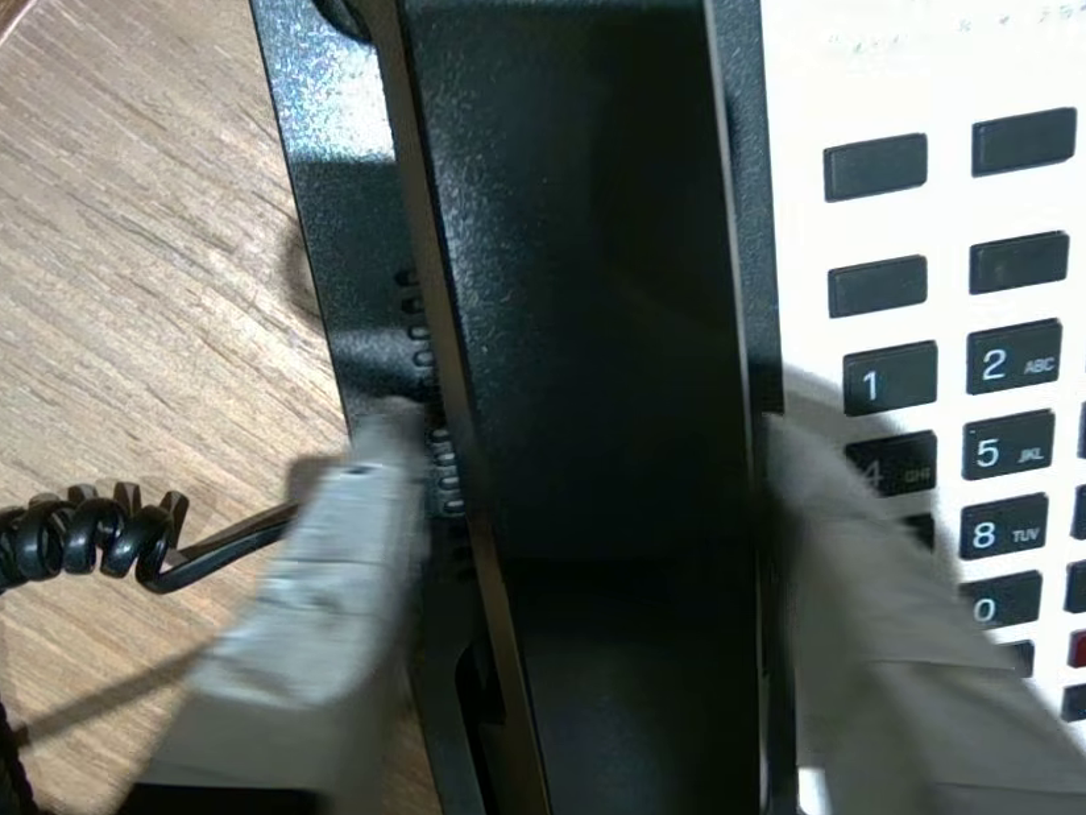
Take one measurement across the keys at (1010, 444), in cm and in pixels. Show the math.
Physical size ≈ 1.6 cm
Endpoints: (964, 452), (1052, 437)
Size in pixels = √((1052 − 964)² + (452 − 437)²) = 89 px
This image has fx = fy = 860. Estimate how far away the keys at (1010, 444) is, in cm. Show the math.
Distance from the camera = focal length × physical size / size in pixels = 860 × 1.6 / 89 = 15.5 cm
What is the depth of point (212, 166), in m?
0.165
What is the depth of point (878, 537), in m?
0.111
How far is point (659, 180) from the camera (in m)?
0.100
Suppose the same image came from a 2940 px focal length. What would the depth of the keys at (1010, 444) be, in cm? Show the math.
Distance from the camera = focal length × physical size / size in pixels = 2940 × 1.6 / 89 = 52.9 cm
